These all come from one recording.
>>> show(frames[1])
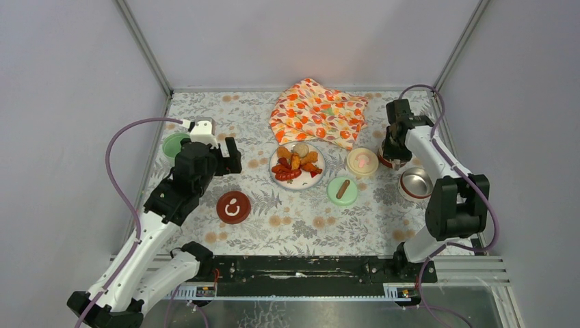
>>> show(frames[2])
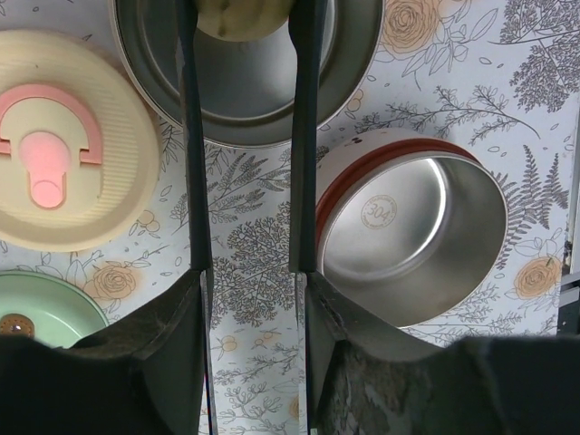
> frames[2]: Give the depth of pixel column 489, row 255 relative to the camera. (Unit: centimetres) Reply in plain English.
Approximately 24.0 centimeters.
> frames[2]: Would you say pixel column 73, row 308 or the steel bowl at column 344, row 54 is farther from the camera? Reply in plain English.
Pixel column 73, row 308 is further away.
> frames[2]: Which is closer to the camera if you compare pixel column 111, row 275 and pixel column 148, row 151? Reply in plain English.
Pixel column 148, row 151 is nearer.
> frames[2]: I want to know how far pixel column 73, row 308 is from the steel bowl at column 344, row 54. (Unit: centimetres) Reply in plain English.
Somewhere around 21.4 centimeters.
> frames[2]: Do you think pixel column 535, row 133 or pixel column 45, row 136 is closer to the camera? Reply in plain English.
Should be pixel column 45, row 136.
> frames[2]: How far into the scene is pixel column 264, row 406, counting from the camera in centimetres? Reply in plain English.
That's 32.9 centimeters.
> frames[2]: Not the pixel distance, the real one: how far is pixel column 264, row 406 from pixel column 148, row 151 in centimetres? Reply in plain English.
Just about 23.9 centimeters.
